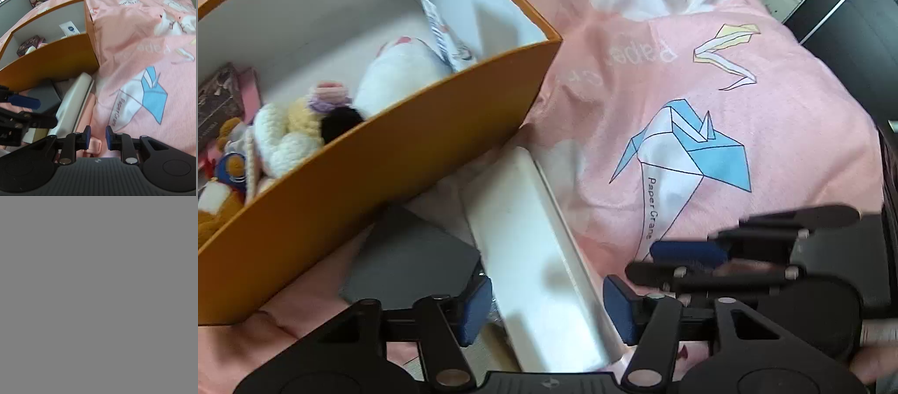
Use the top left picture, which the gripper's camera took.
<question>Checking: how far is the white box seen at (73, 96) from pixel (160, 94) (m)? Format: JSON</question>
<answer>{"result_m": 0.133}</answer>
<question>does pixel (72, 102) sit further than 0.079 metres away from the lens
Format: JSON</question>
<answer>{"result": true}</answer>
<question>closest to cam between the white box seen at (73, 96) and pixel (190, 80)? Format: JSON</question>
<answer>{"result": "pixel (190, 80)"}</answer>
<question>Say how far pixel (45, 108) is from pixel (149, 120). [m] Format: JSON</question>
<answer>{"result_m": 0.195}</answer>
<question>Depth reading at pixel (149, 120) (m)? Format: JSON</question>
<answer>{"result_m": 0.119}</answer>
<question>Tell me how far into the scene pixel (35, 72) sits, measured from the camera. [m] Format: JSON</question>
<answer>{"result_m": 0.222}</answer>
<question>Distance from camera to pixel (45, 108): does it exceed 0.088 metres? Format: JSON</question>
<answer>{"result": true}</answer>
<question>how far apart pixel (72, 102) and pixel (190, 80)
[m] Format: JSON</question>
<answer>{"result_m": 0.172}</answer>
